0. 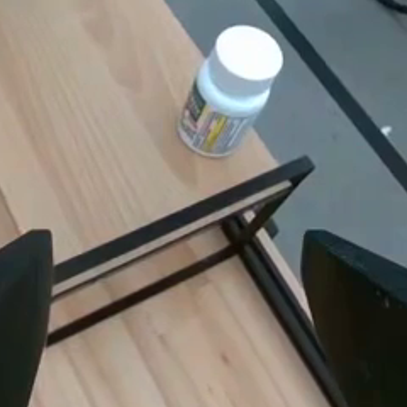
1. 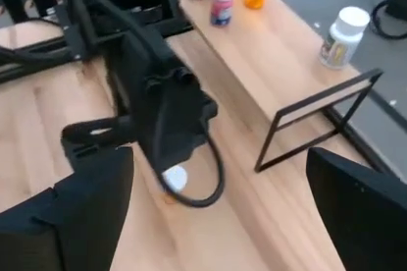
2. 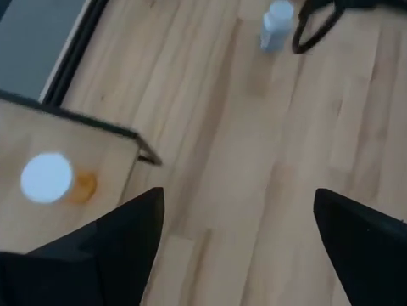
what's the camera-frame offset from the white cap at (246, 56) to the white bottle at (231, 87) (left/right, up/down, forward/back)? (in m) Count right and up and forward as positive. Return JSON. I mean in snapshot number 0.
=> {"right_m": -0.009, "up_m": -0.019, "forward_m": 0.004}
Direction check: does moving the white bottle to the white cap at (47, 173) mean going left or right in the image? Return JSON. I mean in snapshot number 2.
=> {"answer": "left"}
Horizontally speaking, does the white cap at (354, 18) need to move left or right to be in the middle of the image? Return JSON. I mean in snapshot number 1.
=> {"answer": "left"}
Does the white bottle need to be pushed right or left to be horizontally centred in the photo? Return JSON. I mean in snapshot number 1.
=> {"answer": "left"}
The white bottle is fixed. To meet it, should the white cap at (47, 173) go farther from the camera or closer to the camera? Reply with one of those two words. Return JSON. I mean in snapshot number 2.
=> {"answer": "farther"}
